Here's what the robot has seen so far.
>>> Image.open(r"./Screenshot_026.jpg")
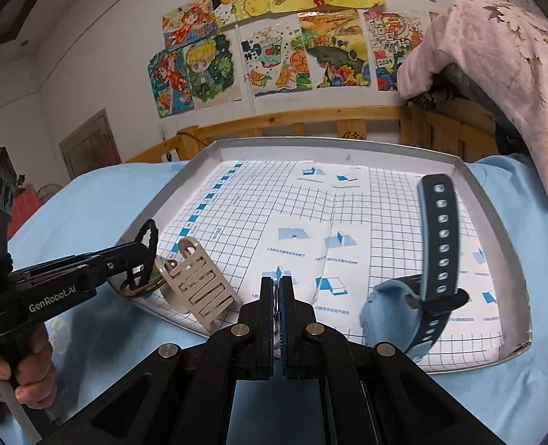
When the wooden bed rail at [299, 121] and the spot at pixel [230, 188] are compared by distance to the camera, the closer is the spot at pixel [230, 188].
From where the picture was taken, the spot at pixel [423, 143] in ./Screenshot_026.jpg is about 761 mm away.
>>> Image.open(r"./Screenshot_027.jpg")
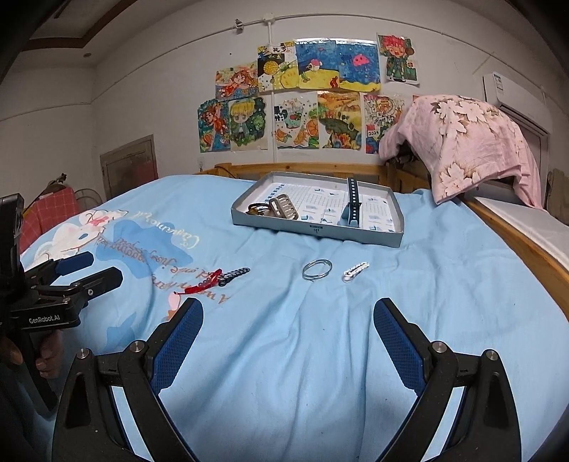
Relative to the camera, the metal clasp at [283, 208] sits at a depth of 413 mm.
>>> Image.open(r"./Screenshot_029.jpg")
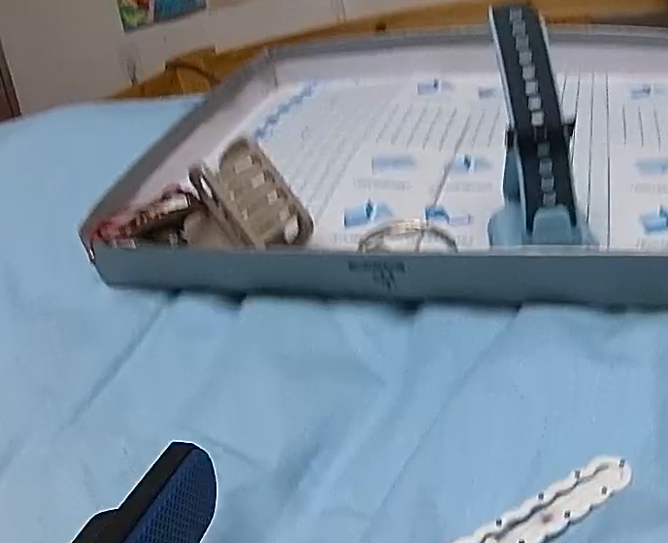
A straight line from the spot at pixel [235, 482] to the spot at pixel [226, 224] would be 136 mm long.
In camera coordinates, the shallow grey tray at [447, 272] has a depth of 224 mm.
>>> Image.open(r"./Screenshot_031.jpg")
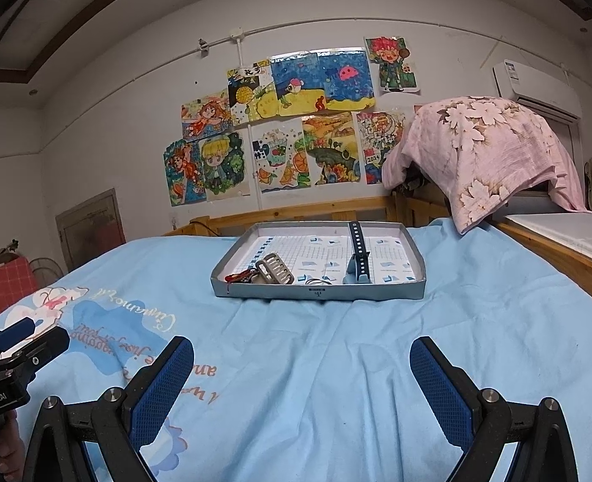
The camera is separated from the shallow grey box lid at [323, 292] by 377 mm.
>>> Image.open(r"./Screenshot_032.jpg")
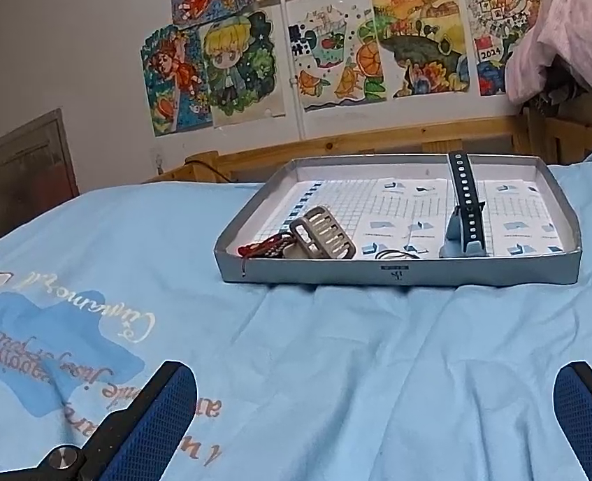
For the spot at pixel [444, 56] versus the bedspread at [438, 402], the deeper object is the spot at pixel [444, 56].
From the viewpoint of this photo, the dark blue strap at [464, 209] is 331 mm away.
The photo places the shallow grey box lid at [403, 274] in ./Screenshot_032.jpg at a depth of 360 mm.
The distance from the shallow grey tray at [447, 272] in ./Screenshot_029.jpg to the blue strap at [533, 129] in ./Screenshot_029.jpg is 63 mm.
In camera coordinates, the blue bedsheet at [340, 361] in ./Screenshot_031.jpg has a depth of 249 mm.
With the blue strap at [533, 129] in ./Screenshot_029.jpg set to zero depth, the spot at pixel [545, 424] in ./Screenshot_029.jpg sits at -31 mm.
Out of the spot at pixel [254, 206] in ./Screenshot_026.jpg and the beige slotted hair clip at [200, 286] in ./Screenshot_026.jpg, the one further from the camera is the spot at pixel [254, 206] in ./Screenshot_026.jpg.
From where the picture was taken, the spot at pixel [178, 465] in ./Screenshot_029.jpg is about 102 mm away.
